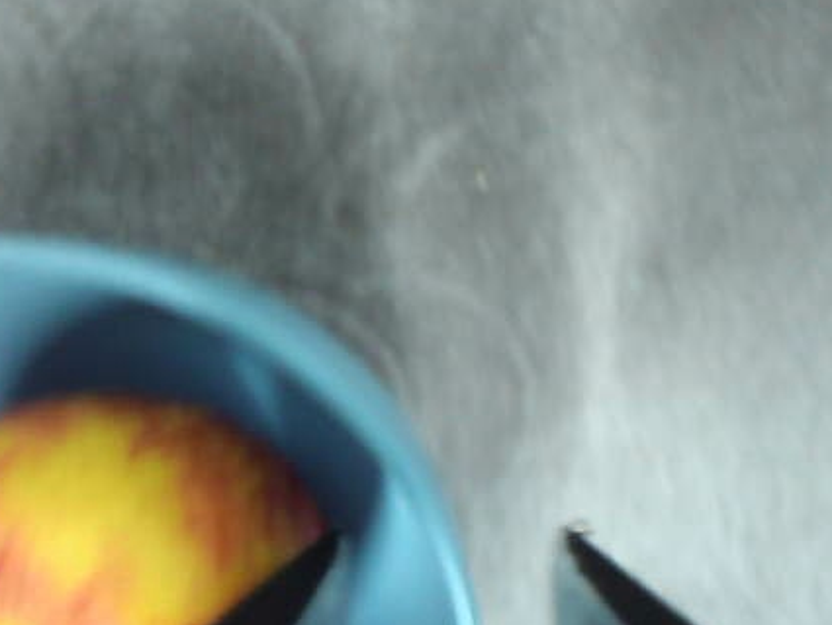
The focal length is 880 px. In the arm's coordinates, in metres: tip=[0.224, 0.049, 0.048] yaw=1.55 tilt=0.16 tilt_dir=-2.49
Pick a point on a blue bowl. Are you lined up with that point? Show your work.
Blue bowl: at (416, 600)
Where the gripper would land: (457, 551)
Error right in the picture ≈ -0.008 m
Error up in the picture ≈ -0.014 m
Picture right, in the arm's axes = (cos(yaw), sin(yaw)) = (cos(1.55), sin(1.55)) = (0.021, 1.000)
Picture up, in the arm's axes = (-sin(yaw), cos(yaw)) = (-1.000, 0.021)
Move = error right * picture right + error up * picture up = -0.008 * (0.021, 1.000) + (-0.014) * (-1.000, 0.021) = (0.014, -0.008) m
Target = tip + move = (0.224, 0.049) + (0.014, -0.008) = (0.238, 0.041) m
Length of the move = sqrt(0.014^2 + (-0.008)^2) = 0.016 m
Lined up (within 0.02 m)? 0.016 < 0.02, so yes
